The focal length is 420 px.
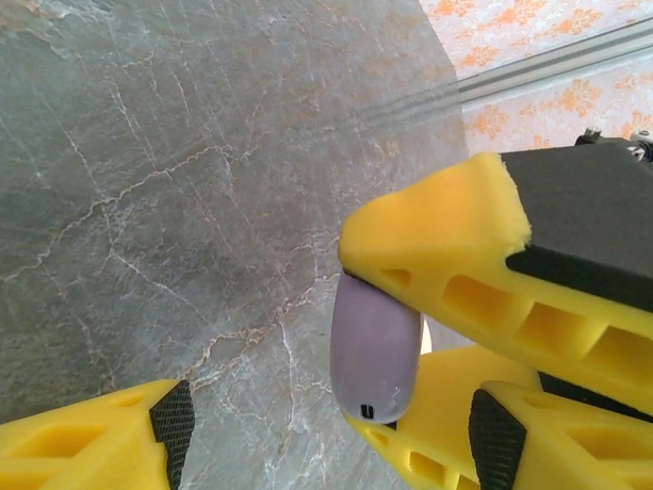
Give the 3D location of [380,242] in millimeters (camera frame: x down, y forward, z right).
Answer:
(-1, 83, 11)

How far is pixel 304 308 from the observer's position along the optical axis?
0.174 meters

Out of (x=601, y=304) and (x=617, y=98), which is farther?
(x=617, y=98)

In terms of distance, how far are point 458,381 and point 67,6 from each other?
0.468 ft

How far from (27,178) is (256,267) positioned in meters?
0.077

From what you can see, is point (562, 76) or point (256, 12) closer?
point (256, 12)

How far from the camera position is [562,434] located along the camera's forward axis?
0.215 feet

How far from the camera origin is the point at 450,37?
21.47 inches

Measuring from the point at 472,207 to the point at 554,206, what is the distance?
0.014 metres

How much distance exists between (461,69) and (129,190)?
2.074 feet

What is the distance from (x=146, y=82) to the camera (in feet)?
0.391

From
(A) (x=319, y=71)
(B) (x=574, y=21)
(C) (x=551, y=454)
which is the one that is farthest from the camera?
(B) (x=574, y=21)

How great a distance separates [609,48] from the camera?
1.863ft

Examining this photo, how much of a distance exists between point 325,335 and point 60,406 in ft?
0.372

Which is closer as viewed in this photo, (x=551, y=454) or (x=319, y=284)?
(x=551, y=454)

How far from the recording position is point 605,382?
7.0 centimetres

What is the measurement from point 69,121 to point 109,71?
0.066 ft

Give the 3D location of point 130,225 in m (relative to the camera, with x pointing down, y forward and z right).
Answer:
(-0.005, 0.108, -0.051)

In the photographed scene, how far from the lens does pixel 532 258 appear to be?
0.066m

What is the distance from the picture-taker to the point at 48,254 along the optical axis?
90 millimetres

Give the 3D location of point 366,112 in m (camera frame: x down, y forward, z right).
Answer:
(-0.086, 0.271, 0.026)

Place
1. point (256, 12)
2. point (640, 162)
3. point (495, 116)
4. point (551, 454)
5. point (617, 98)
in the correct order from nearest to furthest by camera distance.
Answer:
point (551, 454)
point (640, 162)
point (256, 12)
point (617, 98)
point (495, 116)

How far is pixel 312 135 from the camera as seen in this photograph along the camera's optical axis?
203 mm
